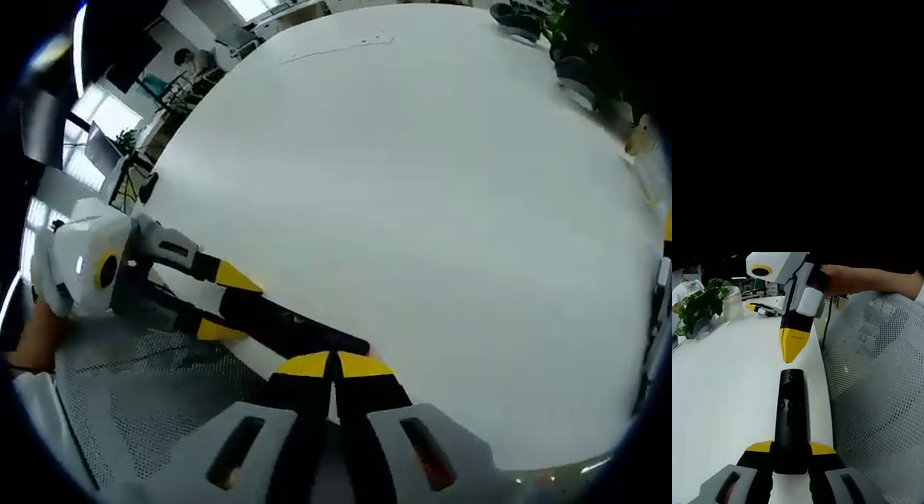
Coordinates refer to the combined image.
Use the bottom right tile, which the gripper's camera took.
If I'm looking through this camera, how far away is the long black remote control at pixel x=791, y=414? Answer in centimeters. Round it. Return JSON. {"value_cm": 13}
Depth reading at the white table at pixel x=712, y=393? Answer in centimeters. Round it. Return JSON. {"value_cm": 15}
How far is point x=792, y=475 from me, looking through this camera? Answer in centimeters. Round it. Return JSON. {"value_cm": 9}
I'd like the distance from the camera to point x=791, y=348. Answer in centimeters. Round it. Return JSON. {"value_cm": 13}
Which would the camera see as farther away: point x=794, y=294 or point x=730, y=354? Return JSON. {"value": "point x=730, y=354"}
